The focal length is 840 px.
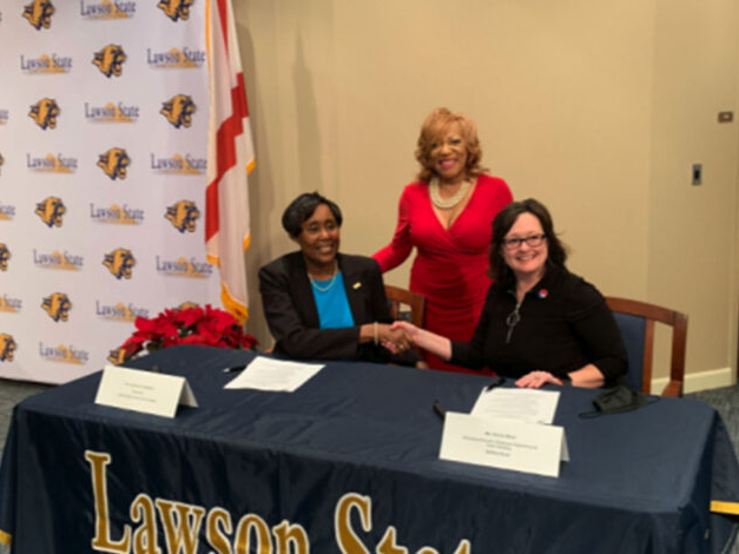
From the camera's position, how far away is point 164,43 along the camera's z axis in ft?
13.6

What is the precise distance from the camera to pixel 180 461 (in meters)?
1.85

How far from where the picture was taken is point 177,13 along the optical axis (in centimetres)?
410

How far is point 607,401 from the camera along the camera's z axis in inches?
73.9

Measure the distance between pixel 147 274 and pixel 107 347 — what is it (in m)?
0.50

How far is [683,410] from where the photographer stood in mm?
1855

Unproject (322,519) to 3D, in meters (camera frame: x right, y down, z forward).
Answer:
(-0.10, 0.49, 1.71)

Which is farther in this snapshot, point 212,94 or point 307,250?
point 212,94

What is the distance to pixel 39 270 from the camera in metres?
4.65

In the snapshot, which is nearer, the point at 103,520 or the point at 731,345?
the point at 103,520

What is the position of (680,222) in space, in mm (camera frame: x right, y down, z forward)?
(1645, -290, 4439)

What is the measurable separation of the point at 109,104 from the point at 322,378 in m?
2.71

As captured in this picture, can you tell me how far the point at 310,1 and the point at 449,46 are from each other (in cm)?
71

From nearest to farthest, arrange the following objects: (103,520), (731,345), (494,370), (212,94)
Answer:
(103,520) → (494,370) → (212,94) → (731,345)

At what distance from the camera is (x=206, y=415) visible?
194cm

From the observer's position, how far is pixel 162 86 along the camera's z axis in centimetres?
419

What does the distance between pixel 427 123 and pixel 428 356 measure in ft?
2.63

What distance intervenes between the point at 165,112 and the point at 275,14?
0.74 meters

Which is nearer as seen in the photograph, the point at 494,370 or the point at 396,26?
the point at 494,370

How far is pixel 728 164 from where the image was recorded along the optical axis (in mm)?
4480

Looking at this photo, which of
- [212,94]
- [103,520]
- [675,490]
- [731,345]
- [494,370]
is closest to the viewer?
[675,490]

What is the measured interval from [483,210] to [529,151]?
1.47 metres

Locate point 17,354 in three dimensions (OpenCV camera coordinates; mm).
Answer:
(-2027, 444, 4801)
